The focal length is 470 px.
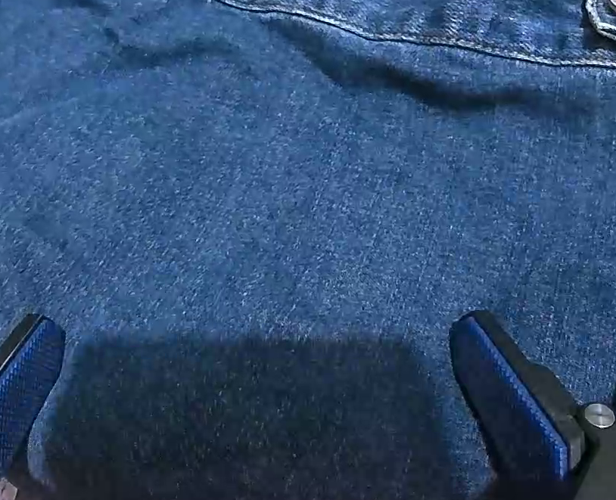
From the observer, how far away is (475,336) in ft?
0.335

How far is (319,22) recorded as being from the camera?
14.0 centimetres

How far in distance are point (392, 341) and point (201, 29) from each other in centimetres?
11.8

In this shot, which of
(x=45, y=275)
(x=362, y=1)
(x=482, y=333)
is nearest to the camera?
(x=482, y=333)

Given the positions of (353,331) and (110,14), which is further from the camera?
(110,14)

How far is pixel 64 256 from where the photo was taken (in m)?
0.123

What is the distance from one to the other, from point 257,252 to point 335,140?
0.136 feet

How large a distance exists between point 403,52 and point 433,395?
0.335 ft

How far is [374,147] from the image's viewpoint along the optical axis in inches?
5.37

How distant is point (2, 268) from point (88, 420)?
53mm

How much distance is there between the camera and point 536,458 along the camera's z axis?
0.238 feet

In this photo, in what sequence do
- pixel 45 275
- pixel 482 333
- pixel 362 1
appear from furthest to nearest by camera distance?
pixel 362 1 > pixel 45 275 > pixel 482 333

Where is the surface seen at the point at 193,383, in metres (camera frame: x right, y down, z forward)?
(-0.029, 0.035, 0.115)

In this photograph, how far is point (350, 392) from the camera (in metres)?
0.115

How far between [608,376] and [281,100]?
131 mm

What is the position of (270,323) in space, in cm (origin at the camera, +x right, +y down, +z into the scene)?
(-0.9, 1.9, 12.0)

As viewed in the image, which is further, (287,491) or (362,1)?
(362,1)

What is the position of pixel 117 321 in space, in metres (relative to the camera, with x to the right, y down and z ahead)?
(-0.051, 0.021, 0.119)

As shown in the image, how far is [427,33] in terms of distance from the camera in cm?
13.5

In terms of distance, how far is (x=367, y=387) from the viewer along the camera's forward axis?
0.115 meters

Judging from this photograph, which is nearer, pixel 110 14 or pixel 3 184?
pixel 3 184

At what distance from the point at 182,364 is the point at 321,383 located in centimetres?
3.6

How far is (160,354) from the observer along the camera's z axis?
0.117 m
